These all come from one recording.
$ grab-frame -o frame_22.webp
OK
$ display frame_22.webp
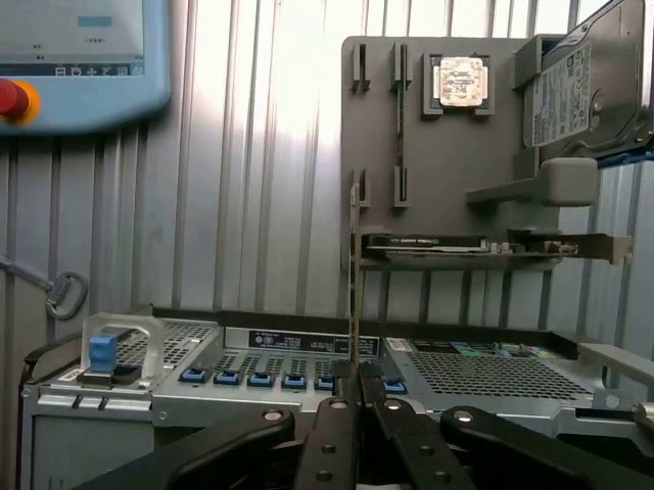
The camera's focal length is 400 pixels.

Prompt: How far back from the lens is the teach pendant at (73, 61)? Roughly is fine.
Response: About 34 centimetres from the camera.

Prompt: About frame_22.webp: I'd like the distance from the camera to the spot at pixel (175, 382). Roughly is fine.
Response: 24 centimetres.

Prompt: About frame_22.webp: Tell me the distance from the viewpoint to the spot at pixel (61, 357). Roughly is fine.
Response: I'd estimate 24 centimetres.

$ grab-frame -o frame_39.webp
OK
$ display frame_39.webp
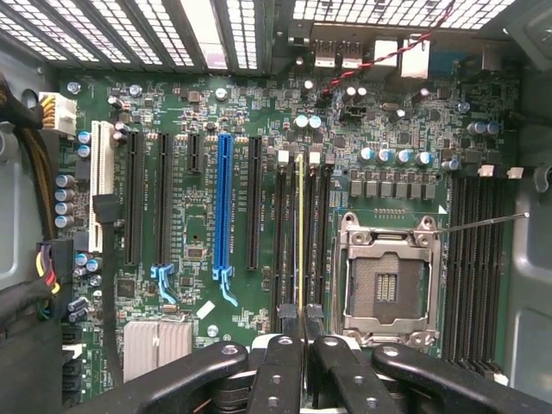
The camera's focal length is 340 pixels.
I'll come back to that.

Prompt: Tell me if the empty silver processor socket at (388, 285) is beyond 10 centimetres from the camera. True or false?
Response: True

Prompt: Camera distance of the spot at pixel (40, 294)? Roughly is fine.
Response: 18 centimetres, roughly.

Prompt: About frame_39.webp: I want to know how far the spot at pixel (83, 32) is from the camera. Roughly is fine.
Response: 18 centimetres, roughly.

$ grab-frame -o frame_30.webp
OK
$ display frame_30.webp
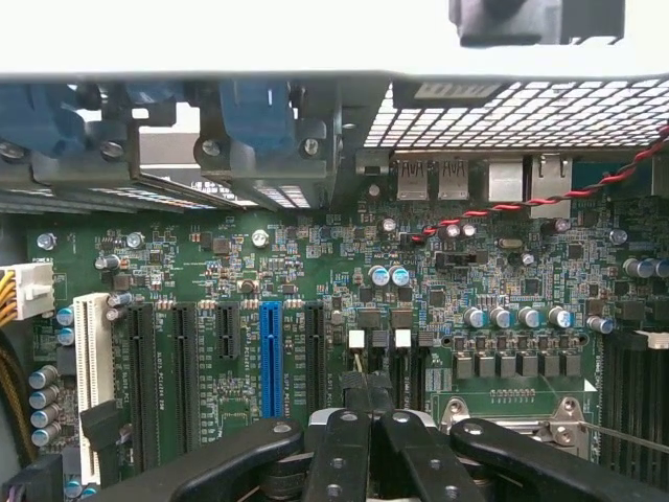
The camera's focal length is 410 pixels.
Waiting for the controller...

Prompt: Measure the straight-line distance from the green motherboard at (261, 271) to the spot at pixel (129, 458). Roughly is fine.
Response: approx 11 centimetres

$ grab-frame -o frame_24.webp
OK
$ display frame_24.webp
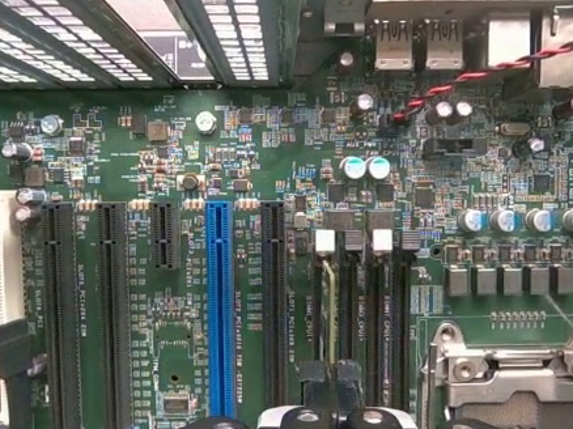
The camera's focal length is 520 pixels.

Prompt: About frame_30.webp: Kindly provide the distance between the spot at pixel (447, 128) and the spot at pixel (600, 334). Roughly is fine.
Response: It comes to 14 centimetres.

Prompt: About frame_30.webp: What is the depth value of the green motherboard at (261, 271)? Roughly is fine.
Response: Looks like 20 centimetres.

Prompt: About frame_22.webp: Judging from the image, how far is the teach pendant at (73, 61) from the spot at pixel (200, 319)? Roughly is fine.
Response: Roughly 25 centimetres in a straight line.

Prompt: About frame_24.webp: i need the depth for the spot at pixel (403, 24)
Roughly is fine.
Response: 18 centimetres or so.

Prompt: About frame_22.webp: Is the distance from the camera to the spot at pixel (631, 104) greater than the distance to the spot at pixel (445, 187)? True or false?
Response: False

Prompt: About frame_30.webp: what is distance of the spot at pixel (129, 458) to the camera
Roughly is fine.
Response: I'd say 20 centimetres.

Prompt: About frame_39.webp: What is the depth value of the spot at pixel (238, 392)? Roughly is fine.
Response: The depth is 9 centimetres.

